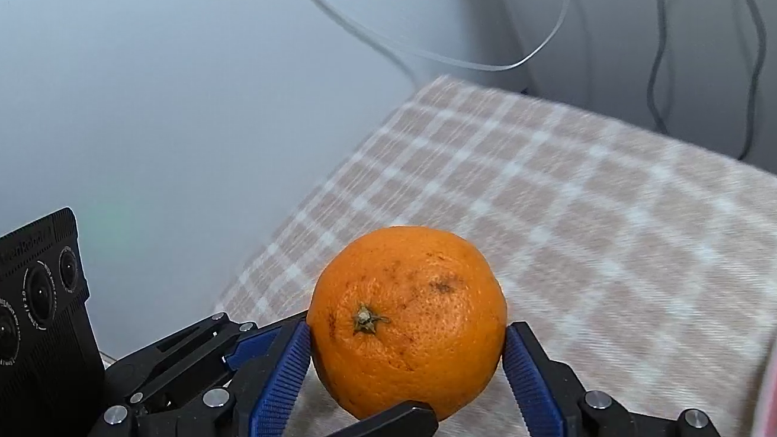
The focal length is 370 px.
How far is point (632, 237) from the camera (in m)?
0.176
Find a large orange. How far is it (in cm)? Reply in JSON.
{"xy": [407, 321], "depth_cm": 10.1}
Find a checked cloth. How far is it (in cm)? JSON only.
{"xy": [607, 238], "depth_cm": 18.4}
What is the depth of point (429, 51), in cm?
37.6
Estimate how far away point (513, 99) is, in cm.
29.2
